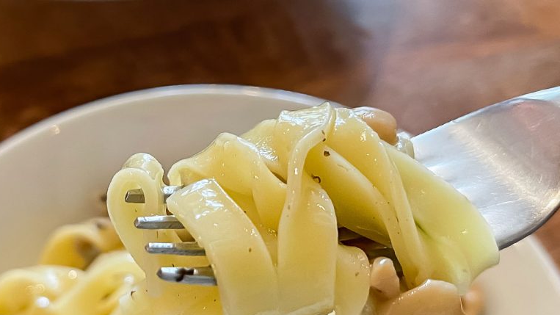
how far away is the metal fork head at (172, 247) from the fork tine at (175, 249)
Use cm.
0.1
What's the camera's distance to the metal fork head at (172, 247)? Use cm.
22.3
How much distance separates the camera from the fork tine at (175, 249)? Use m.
0.223
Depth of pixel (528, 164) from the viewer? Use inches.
10.1
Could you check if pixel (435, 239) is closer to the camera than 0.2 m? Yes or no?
no
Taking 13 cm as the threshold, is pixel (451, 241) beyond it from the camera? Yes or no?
yes
